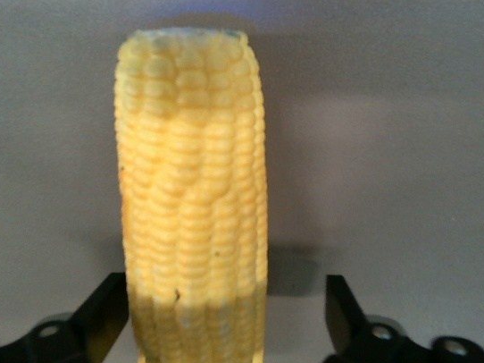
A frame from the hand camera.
- fingertip distance (the corn): 8.6 cm
